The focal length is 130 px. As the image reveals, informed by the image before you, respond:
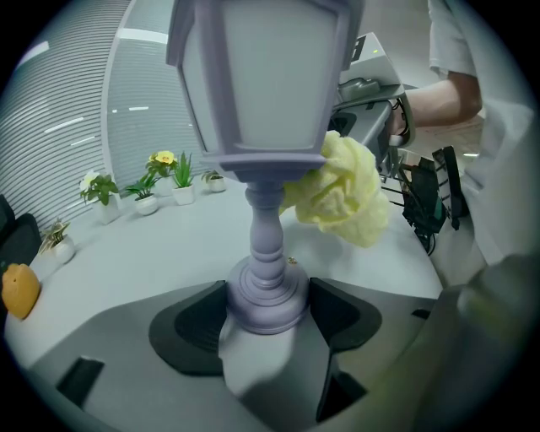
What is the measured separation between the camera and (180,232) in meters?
0.191

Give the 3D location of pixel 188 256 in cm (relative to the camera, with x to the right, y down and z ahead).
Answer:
(-10.5, 5.1, 14.4)

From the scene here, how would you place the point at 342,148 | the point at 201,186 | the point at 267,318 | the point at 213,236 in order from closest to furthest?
the point at 342,148 → the point at 267,318 → the point at 213,236 → the point at 201,186

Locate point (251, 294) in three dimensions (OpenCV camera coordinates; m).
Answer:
(-0.013, 0.053, 0.079)

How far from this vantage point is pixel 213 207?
0.926 ft

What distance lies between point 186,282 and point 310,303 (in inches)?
4.79

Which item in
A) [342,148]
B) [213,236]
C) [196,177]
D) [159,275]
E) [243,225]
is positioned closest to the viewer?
[342,148]

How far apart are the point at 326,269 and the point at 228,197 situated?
0.311 metres

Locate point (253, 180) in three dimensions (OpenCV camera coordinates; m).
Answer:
(-0.006, -0.014, 0.047)

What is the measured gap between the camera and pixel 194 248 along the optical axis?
0.520ft

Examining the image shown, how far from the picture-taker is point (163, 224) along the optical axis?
0.210 m

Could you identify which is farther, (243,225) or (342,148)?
(243,225)

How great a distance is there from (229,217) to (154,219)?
0.591ft

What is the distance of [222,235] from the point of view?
0.613 ft

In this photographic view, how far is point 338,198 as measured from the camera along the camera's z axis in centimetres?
6.1

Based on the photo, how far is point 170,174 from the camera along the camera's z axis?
37.0 cm

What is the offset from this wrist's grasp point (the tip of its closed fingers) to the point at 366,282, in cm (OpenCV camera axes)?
(9.8, 1.9, 0.2)

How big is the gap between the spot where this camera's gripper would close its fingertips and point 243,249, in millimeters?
69

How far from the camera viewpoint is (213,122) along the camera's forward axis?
0.097 feet

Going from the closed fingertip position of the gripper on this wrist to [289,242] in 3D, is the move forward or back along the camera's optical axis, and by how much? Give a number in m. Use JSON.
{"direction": "forward", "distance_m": 0.067}

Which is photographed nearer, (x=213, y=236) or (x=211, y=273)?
(x=211, y=273)

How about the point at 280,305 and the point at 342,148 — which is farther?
the point at 280,305

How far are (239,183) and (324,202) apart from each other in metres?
0.484

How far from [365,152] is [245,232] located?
180 millimetres

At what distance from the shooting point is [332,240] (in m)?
0.181

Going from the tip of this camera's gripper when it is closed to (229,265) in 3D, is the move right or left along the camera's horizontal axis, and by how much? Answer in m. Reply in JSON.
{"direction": "left", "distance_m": 0.054}

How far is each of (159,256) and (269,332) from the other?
16.4cm
